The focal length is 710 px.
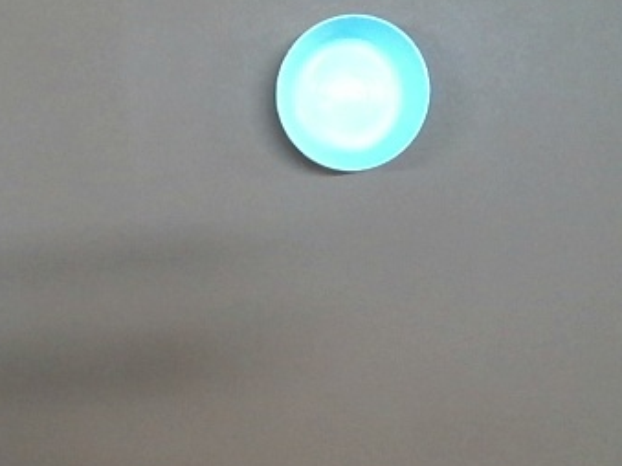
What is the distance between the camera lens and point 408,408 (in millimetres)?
645

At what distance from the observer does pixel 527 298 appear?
0.636m

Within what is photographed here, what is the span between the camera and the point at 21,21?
0.581m

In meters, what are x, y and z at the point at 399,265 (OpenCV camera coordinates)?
(0.075, 0.028, 0.627)

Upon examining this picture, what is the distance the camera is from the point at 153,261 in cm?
61.5

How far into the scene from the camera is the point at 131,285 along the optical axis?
2.023 ft

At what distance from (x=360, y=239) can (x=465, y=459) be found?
0.226m

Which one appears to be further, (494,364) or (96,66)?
(494,364)

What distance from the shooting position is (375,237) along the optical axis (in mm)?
622

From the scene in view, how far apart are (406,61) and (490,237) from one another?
16.8 centimetres

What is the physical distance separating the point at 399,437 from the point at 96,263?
12.38 inches

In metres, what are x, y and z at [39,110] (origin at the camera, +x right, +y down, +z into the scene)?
(-0.232, -0.104, 0.591)

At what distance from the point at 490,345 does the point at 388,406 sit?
0.106 metres

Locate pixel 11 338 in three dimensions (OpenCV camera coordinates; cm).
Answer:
(-27.0, 9.5, 61.7)

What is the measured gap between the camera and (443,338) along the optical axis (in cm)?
63.8

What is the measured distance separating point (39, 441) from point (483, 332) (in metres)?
0.416

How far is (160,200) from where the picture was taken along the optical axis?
0.608 meters

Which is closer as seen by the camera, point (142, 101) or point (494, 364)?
point (142, 101)

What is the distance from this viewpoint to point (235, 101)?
600 millimetres

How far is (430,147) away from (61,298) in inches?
13.66
